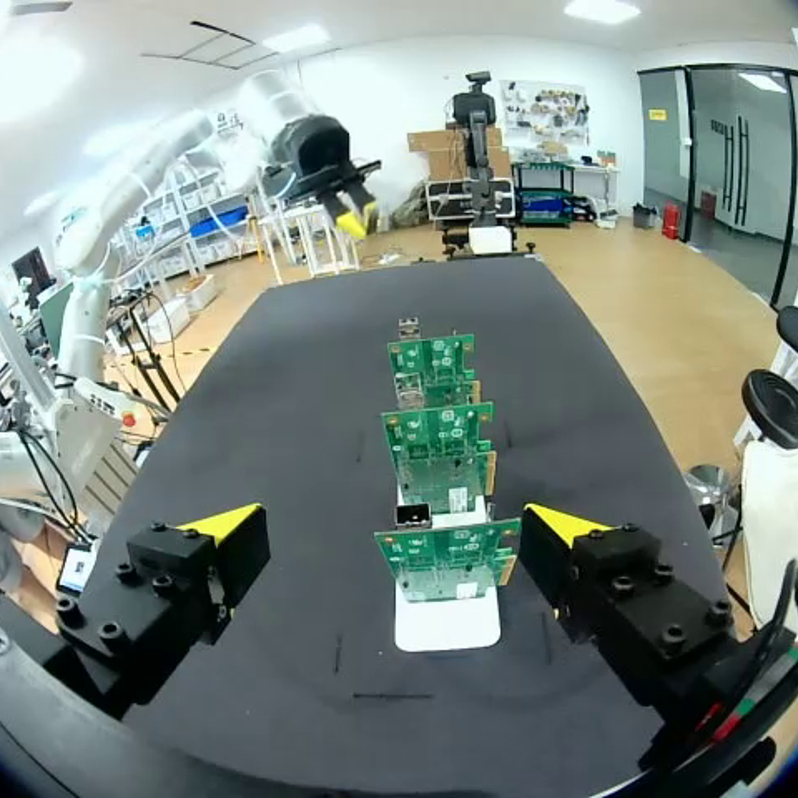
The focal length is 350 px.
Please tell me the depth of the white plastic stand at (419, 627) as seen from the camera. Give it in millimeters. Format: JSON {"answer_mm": 219}
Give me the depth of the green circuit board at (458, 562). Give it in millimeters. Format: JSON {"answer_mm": 165}
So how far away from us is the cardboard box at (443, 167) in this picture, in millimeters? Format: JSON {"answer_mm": 2955}
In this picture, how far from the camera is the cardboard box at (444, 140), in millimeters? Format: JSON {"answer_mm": 2773}
